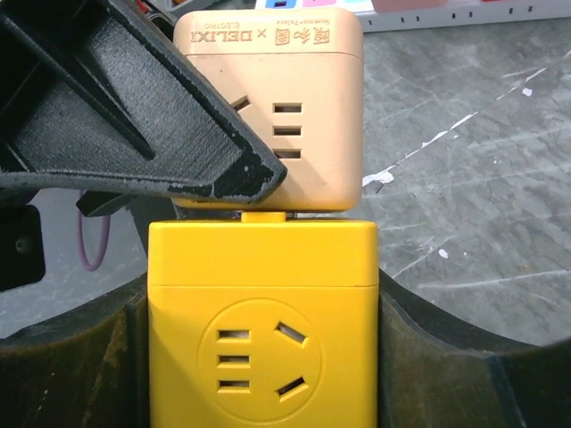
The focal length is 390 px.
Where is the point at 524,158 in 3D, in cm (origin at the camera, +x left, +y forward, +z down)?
(-18.2, 29.3, -4.2)

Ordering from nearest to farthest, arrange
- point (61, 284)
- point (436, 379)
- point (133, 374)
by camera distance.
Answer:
1. point (436, 379)
2. point (133, 374)
3. point (61, 284)

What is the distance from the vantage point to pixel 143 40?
0.316ft

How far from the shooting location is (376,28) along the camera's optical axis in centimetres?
35.8

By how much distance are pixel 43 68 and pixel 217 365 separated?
0.094 metres

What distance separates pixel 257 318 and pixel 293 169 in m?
0.038

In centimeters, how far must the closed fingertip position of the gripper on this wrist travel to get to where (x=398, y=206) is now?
20.4

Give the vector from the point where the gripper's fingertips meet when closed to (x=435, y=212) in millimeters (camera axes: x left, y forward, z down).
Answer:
(-127, 162, -19)

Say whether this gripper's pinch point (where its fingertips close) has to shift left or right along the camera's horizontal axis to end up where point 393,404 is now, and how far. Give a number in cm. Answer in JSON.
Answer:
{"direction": "right", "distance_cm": 2.9}

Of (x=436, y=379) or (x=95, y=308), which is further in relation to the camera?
(x=95, y=308)

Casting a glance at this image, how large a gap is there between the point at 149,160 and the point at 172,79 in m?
0.022

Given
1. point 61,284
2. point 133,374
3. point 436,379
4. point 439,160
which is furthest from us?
point 61,284

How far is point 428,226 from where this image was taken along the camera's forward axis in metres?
0.312

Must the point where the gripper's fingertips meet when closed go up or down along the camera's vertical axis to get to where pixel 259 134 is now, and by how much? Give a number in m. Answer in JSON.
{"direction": "up", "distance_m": 0.039}

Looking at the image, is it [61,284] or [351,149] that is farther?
[61,284]

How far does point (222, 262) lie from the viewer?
9.3 centimetres

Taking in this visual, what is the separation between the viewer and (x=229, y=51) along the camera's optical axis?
0.100m

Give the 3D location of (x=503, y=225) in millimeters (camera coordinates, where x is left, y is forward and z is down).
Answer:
(-164, 290, 8)

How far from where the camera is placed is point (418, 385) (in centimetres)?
6.9

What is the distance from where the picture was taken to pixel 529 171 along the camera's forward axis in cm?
28.9

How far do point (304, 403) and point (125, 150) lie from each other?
0.080 metres

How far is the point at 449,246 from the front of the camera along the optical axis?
30.3 cm

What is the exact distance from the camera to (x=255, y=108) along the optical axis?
0.100m

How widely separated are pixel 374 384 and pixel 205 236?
55mm

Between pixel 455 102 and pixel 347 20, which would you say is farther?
pixel 455 102

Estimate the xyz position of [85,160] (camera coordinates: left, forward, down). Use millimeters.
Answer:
(56, 107, -15)

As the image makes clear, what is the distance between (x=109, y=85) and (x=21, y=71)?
1.07 inches
